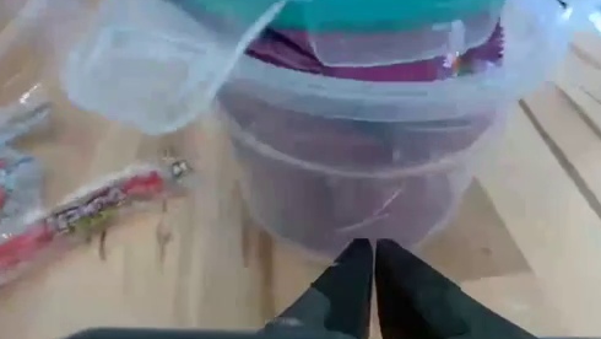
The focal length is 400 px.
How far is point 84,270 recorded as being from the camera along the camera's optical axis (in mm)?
155

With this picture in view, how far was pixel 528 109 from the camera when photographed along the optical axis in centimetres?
22.4

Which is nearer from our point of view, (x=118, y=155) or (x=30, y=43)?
(x=118, y=155)

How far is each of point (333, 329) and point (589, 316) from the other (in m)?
0.130

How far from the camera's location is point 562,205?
0.172 m

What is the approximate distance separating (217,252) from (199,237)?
0.036 feet

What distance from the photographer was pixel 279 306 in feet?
0.469

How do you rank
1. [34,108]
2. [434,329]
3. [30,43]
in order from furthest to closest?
[30,43] > [34,108] > [434,329]

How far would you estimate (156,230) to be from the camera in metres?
0.169

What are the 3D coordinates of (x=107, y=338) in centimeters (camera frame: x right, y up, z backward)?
(-1.7, -1.5, -3.7)

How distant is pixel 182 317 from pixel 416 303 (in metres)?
0.101

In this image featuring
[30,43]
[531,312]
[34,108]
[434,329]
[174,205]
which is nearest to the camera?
[434,329]

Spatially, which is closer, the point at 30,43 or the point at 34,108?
the point at 34,108

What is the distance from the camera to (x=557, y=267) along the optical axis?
150 millimetres

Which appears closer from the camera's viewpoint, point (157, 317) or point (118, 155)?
point (157, 317)

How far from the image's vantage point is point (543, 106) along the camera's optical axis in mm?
227

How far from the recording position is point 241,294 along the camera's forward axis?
148 mm

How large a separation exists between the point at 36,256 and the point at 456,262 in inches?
6.47

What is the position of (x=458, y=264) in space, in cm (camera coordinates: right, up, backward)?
(6.3, -3.8, -15.3)

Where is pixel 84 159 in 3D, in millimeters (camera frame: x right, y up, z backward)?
(-103, 5, -200)

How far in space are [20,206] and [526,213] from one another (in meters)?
0.220

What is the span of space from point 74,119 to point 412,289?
21.3 centimetres

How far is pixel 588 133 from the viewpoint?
0.208 meters
